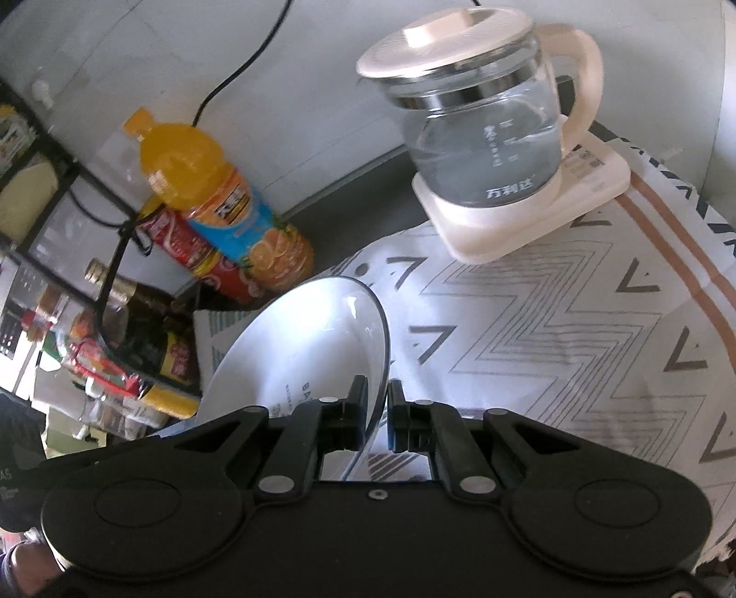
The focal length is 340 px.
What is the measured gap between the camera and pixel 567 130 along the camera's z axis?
27.1 centimetres

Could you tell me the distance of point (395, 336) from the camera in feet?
1.041

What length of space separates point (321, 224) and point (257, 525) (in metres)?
0.405

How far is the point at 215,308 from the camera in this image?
417 millimetres

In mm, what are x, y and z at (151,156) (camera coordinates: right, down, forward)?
(-212, -138, 248)

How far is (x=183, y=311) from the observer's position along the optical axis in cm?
40.1

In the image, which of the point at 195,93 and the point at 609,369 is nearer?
the point at 609,369

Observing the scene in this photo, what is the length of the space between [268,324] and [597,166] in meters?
0.338

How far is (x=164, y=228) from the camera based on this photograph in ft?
1.073

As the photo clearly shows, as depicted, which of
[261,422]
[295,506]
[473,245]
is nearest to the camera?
[295,506]

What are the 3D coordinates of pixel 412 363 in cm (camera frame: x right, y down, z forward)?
(3.1, 5.2, 29.7)

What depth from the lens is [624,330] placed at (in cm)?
22.1

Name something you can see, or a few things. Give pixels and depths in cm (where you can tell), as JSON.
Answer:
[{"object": "orange juice bottle", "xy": [221, 198], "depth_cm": 29.7}, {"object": "glass kettle", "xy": [488, 124]}, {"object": "wire rack", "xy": [69, 184]}, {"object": "red-labelled bottle", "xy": [193, 253], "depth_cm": 36.2}]

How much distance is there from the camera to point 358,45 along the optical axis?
11.05 inches

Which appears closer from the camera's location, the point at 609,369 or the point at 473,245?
the point at 609,369

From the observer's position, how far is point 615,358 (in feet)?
0.709

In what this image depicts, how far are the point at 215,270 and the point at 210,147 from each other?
15.4cm

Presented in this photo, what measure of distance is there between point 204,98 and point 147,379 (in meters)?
0.295
